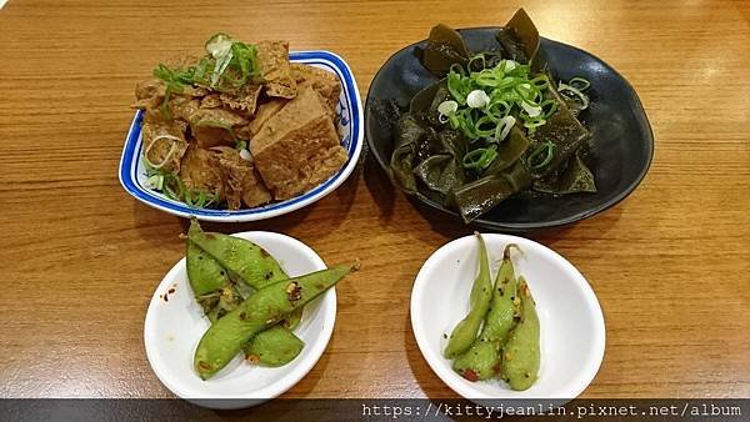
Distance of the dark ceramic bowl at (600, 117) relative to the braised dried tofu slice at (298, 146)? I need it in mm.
Looks like 159 mm.
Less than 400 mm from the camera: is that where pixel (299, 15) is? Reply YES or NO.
NO
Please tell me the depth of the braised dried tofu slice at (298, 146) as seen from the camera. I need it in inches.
It's 16.6 in away.
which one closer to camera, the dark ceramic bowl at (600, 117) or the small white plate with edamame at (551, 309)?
Pretty sure it's the small white plate with edamame.
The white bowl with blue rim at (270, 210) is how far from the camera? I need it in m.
Approximately 0.420 m.
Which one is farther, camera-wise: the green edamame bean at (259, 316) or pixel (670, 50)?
That's pixel (670, 50).
